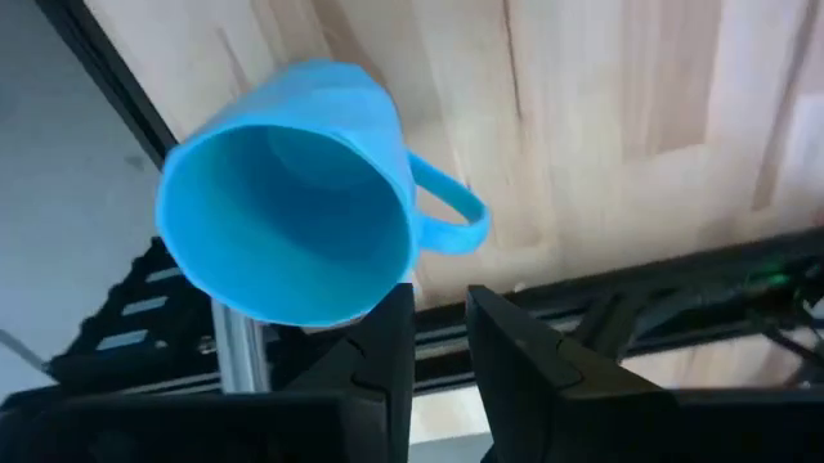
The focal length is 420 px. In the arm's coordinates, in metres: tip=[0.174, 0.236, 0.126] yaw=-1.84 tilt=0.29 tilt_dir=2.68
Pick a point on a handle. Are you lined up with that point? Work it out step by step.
Handle: at (451, 238)
Going straight down, the gripper lands at: (446, 108)
Gap right in the picture ≈ 0.003 m
Gap up in the picture ≈ -0.021 m
Picture right, in the arm's axes = (cos(yaw), sin(yaw)) = (cos(-1.84), sin(-1.84)) = (-0.266, -0.964)
Picture up, in the arm's axes = (-sin(yaw), cos(yaw)) = (0.964, -0.266)
Move = gap right * picture right + gap up * picture up = 0.003 * (-0.266, -0.964) + (-0.021) * (0.964, -0.266) = (-0.021, 0.003) m
New position = tip + move = (0.174, 0.236) + (-0.021, 0.003) = (0.153, 0.239) m
Length of the move = sqrt((-0.021)^2 + 0.003^2) = 0.021 m
Lined up (within 0.02 m)? 0.021 >= 0.02, so no
